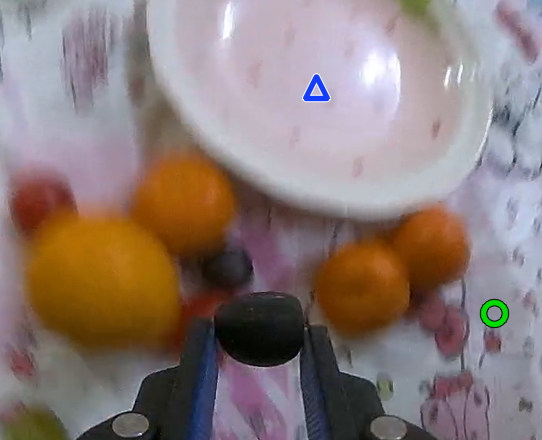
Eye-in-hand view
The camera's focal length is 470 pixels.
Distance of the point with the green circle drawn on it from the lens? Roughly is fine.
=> The camera is 0.24 metres from the point with the green circle drawn on it.
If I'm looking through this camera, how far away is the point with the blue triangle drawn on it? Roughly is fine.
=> I'd say 0.26 metres.
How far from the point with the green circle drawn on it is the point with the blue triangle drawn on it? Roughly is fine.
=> It's about 0.16 metres.
